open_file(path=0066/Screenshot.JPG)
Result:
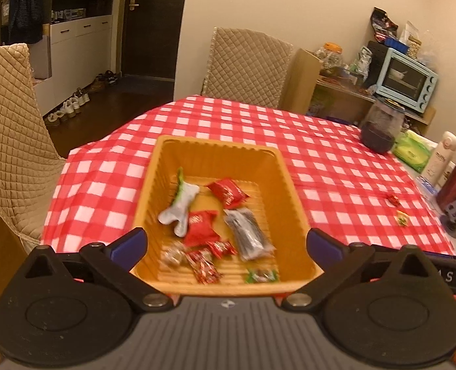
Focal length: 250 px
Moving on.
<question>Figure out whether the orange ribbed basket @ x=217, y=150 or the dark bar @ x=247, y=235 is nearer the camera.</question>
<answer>The dark bar.</answer>
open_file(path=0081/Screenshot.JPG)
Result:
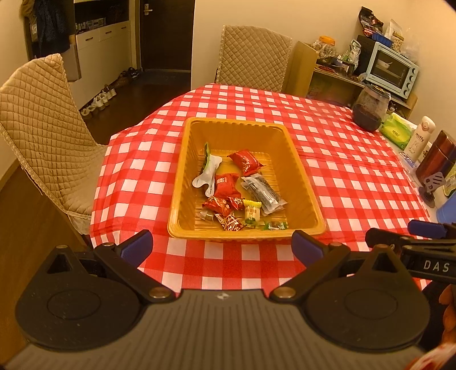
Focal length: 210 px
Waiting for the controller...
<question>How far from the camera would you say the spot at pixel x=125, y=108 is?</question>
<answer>203.9 centimetres.</answer>
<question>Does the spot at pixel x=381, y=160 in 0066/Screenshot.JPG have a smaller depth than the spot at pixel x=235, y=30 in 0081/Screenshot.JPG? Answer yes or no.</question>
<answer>Yes.</answer>
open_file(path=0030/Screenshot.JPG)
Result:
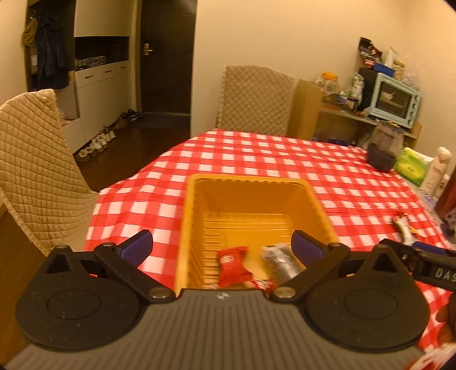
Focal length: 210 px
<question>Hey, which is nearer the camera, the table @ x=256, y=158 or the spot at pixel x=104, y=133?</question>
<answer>The table @ x=256, y=158.</answer>
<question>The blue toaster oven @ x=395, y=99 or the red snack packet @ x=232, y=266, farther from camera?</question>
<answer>The blue toaster oven.</answer>
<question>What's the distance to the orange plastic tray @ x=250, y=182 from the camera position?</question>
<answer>36.3 centimetres.</answer>
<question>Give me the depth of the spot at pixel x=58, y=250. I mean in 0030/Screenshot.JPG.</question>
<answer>7.3 centimetres.</answer>
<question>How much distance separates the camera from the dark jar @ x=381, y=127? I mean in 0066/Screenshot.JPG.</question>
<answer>62.7 centimetres.</answer>
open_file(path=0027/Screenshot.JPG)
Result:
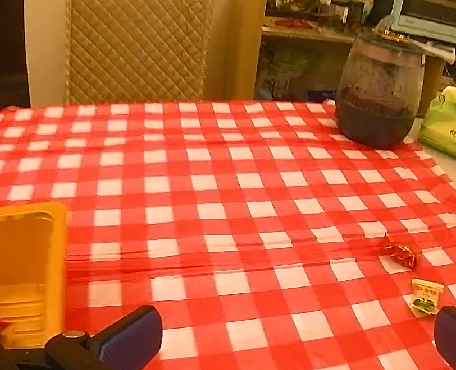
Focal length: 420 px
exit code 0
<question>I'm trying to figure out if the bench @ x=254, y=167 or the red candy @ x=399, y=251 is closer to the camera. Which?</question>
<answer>The red candy.</answer>
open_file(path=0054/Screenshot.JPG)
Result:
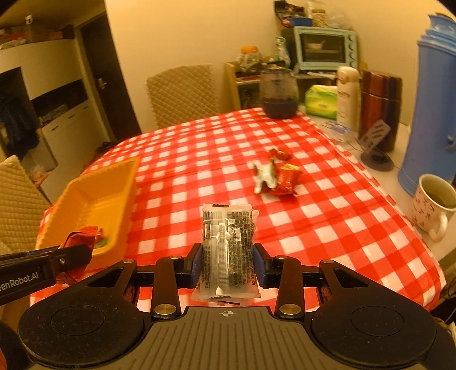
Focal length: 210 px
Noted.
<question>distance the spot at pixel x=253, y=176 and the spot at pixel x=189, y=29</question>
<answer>134.0 centimetres.</answer>
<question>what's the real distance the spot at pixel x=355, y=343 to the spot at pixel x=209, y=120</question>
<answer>78.0 centimetres.</answer>
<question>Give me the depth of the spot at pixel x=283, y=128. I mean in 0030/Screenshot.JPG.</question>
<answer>125.0 centimetres.</answer>
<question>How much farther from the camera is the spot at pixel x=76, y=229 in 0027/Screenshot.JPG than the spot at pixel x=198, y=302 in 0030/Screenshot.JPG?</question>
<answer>34.7 centimetres.</answer>
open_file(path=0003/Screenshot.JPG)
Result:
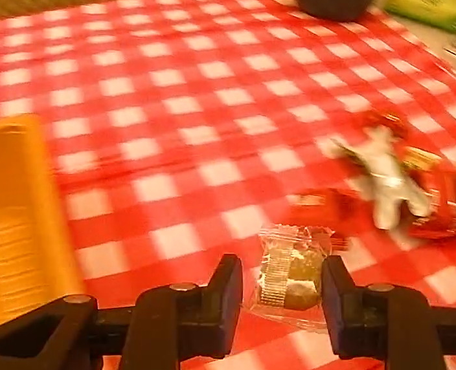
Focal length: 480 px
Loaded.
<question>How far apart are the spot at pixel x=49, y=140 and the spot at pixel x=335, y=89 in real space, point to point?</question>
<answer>29.7 centimetres.</answer>
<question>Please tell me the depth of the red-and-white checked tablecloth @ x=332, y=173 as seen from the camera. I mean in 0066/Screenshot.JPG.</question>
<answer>52.8 centimetres.</answer>
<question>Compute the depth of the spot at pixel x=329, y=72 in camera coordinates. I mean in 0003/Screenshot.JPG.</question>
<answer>52.7 centimetres.</answer>
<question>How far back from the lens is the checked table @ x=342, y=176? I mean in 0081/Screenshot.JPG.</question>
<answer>45.0 centimetres.</answer>
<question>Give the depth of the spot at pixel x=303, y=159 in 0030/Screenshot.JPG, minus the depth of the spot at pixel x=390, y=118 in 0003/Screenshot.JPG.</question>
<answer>14.0 centimetres.</answer>
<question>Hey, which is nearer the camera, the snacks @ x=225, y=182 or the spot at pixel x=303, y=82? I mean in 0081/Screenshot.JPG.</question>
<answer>The snacks @ x=225, y=182.</answer>
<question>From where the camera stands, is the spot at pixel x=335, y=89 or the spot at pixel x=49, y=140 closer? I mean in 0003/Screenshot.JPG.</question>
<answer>The spot at pixel x=49, y=140.</answer>
